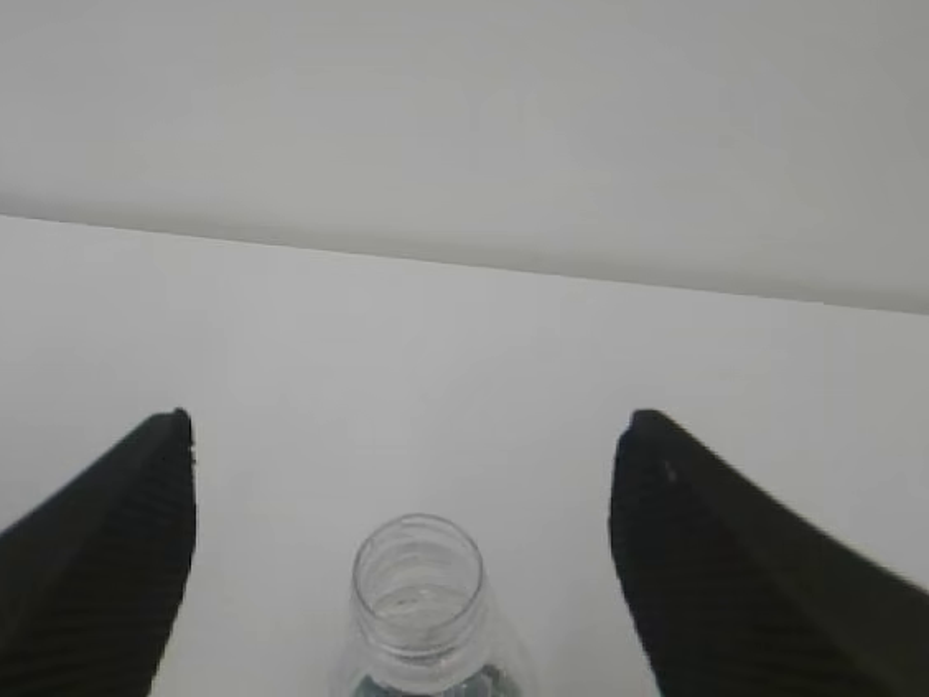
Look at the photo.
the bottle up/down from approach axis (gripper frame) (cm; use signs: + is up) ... -7.2
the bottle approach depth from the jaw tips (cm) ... 2.9
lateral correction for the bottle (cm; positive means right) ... 0.7
